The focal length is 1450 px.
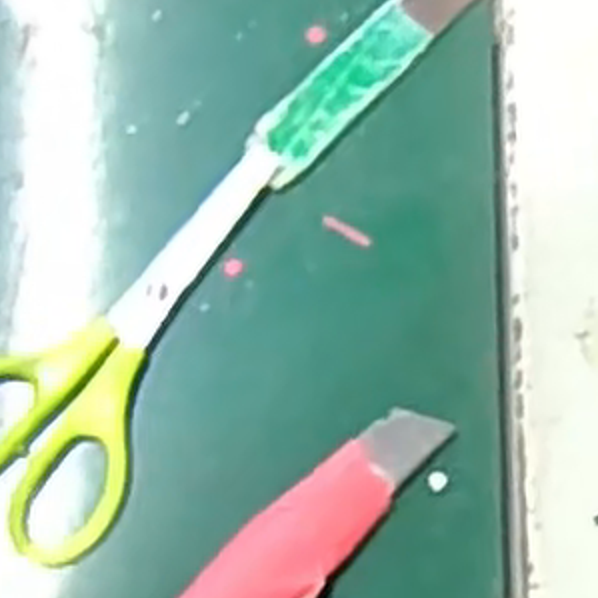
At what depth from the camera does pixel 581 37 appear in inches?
16.95

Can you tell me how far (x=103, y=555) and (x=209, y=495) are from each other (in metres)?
0.033

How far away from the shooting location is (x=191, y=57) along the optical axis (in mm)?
438

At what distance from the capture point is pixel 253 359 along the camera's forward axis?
1.367 feet

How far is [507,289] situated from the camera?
418mm

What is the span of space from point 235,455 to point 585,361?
10.2 cm

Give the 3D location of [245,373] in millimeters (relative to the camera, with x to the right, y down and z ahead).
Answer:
(-15, 21, 416)

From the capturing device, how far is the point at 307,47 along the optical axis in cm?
43.8

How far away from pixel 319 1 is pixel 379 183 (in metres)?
0.062

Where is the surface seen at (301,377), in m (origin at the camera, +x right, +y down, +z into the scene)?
(0.001, 0.022, 0.418)

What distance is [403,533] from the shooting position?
0.405 metres

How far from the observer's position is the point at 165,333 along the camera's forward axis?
41.5 cm

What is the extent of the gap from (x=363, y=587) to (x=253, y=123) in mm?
138

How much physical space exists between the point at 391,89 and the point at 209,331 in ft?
0.302

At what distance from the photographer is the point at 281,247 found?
0.423 meters

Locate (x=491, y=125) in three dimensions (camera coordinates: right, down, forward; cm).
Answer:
(5.8, -5.3, 43.5)

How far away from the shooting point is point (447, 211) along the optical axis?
42.8 cm
